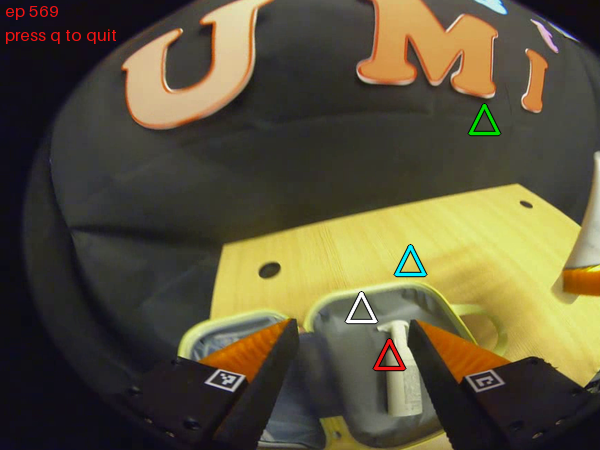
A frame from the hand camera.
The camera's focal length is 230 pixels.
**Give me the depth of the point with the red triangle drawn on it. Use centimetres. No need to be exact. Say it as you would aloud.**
Twenty-five centimetres

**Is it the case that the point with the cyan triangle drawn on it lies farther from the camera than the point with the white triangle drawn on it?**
Yep

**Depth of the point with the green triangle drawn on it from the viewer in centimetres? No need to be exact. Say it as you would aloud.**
Thirty-five centimetres

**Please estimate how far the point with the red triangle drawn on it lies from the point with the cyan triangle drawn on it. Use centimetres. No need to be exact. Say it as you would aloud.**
Twenty-seven centimetres

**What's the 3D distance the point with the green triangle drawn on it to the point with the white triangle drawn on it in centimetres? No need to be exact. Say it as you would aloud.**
Fifty-eight centimetres

